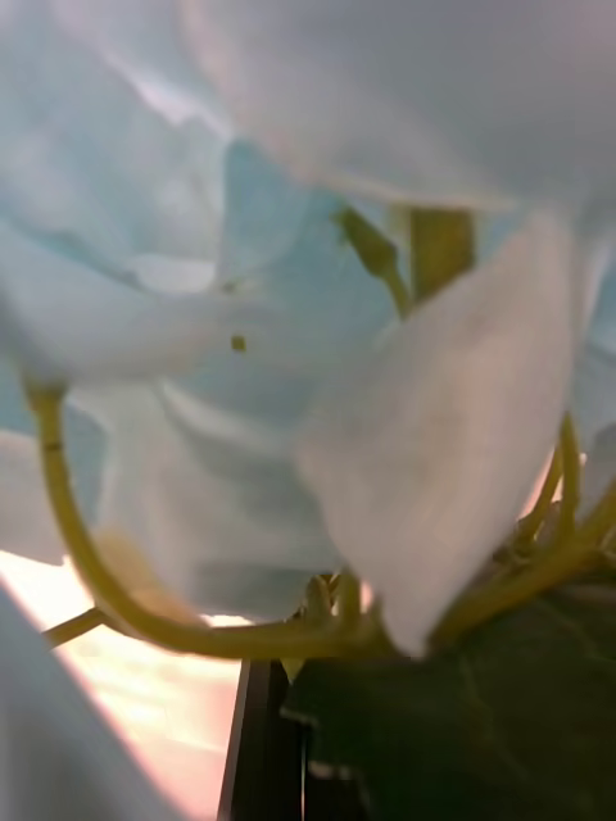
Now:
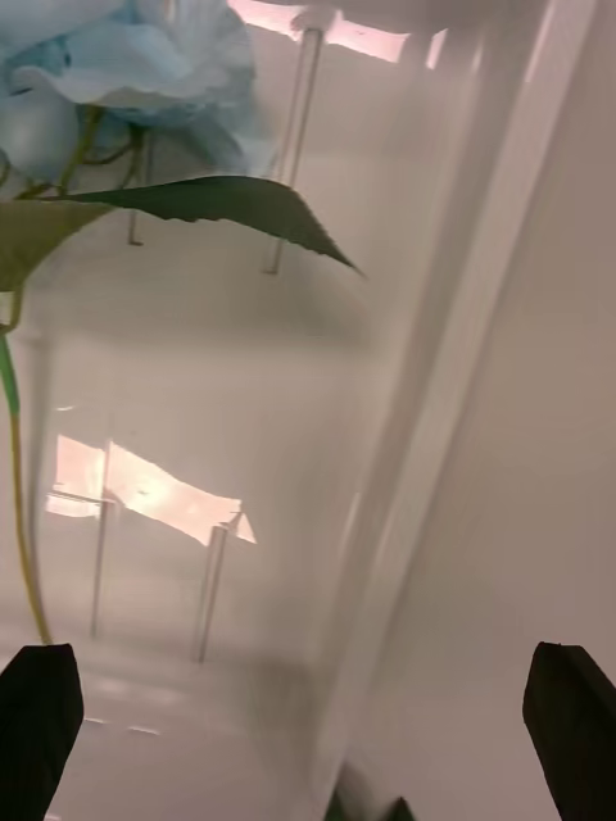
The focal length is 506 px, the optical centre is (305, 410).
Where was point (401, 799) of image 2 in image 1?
out of view
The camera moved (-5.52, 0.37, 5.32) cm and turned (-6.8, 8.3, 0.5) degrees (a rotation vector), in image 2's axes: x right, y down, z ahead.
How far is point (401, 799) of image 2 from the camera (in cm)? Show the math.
In image 1: out of view, so can't triangulate
Estimated depth ≈ 27.0 cm
